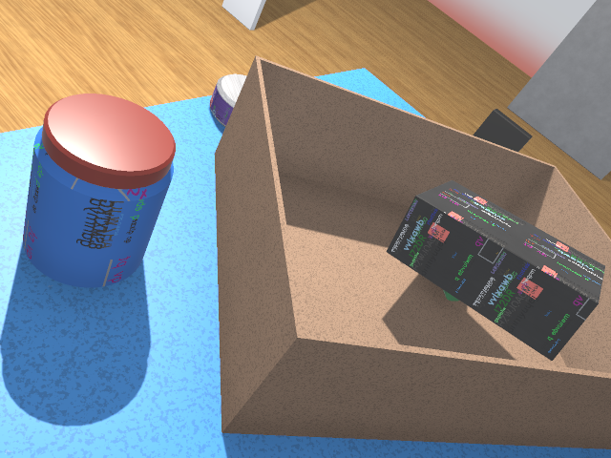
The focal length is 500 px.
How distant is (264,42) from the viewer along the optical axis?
2.386m

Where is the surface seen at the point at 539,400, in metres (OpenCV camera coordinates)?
(0.173, 0.127, 0.368)

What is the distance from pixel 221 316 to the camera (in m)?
0.388

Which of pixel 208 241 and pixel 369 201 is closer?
pixel 208 241

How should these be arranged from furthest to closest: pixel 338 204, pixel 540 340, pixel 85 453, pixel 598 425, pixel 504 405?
pixel 338 204 > pixel 598 425 > pixel 540 340 > pixel 504 405 > pixel 85 453

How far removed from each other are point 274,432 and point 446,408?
0.403 ft

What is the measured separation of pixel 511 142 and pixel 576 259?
176.0cm

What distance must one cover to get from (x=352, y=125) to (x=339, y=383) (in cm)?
30.5

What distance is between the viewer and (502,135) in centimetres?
206.1

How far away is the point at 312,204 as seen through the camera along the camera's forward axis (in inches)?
21.43

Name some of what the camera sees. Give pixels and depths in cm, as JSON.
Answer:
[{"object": "jar", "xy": [95, 189], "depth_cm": 29.5}, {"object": "box", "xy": [499, 265], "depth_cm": 40.6}]

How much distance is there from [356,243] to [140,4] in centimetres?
198.1

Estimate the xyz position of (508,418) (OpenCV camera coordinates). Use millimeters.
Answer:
(157, 147, 387)

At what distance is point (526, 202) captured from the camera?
0.644 m

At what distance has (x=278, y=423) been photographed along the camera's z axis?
33.2 cm

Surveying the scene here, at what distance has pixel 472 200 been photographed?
18.84 inches

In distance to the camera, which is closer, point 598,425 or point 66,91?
point 598,425

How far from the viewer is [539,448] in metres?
0.449
